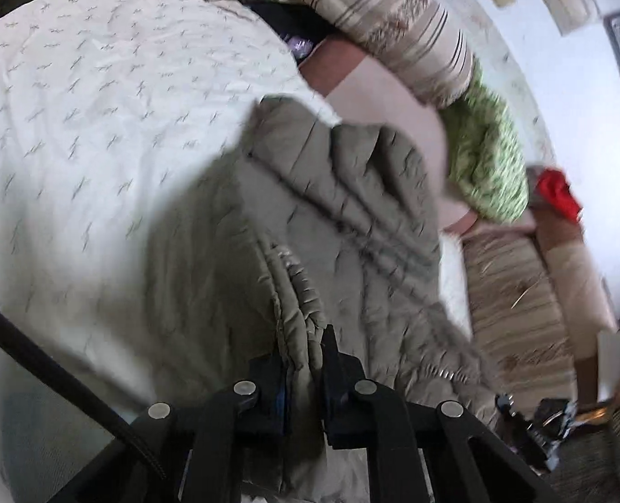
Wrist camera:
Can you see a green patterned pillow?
yep

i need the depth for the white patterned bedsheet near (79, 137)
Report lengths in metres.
0.198

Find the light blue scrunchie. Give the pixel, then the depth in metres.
can't see any light blue scrunchie

